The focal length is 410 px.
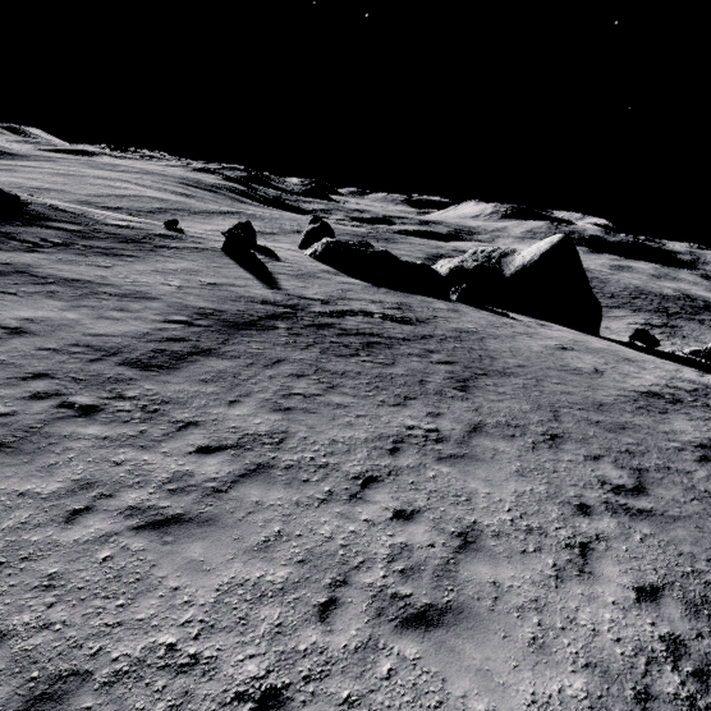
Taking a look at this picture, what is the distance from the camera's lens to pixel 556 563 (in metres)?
6.80

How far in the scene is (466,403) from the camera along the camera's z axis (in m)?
12.0

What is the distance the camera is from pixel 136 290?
1651 centimetres

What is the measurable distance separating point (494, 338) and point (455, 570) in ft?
44.6

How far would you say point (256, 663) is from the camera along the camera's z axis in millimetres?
4816

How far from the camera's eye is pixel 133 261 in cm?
1994

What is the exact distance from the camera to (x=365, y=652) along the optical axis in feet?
16.6

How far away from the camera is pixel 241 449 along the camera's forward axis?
336 inches

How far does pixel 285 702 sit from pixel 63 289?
16.0 metres

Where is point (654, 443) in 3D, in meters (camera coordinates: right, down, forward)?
(8.63, 2.53, 11.35)

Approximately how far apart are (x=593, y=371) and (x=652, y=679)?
13.2 metres

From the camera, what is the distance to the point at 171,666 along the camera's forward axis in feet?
15.4

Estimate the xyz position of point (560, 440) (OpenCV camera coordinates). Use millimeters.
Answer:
(5565, 2304, 10764)

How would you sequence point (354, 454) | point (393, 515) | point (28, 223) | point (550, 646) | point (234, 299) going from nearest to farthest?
1. point (550, 646)
2. point (393, 515)
3. point (354, 454)
4. point (234, 299)
5. point (28, 223)

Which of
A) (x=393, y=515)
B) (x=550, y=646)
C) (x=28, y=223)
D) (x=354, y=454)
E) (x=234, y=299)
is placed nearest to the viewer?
(x=550, y=646)

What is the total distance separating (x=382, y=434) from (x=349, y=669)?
5.38m

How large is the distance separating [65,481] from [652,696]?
9144 mm

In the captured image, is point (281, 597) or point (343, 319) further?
point (343, 319)

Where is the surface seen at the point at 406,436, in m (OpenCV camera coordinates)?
(1.25, 1.98, 9.90)

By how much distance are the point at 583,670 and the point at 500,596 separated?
1.28 meters

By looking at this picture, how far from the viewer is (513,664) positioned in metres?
5.13

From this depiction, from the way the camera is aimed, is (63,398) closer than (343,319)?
Yes

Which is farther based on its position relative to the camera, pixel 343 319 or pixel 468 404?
pixel 343 319
